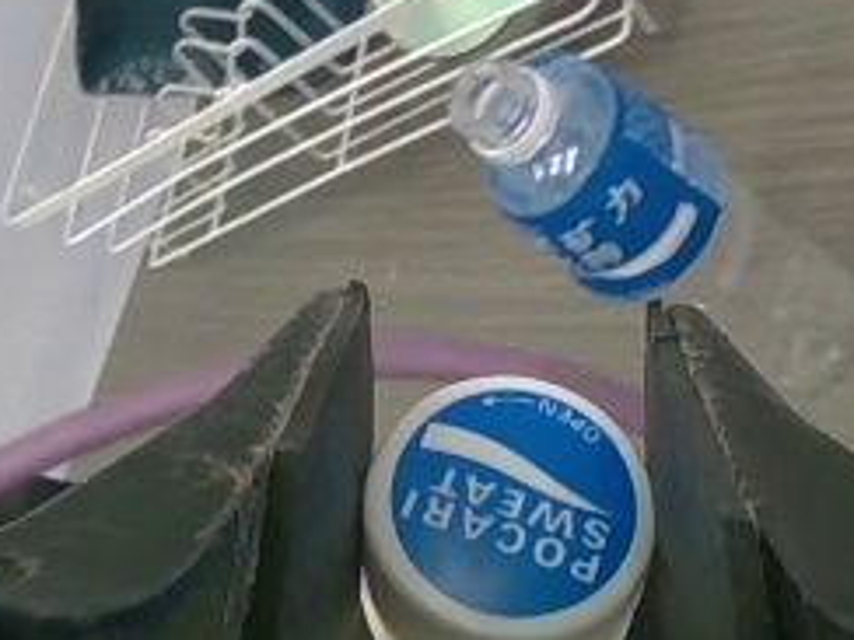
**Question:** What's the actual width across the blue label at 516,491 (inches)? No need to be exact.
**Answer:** Approximately 1 inch.

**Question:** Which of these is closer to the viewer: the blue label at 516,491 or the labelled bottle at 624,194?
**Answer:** The blue label.

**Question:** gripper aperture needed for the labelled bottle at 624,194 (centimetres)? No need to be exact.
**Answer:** Approximately 6 centimetres.

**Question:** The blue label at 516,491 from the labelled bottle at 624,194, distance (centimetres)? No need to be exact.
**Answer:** Approximately 31 centimetres.

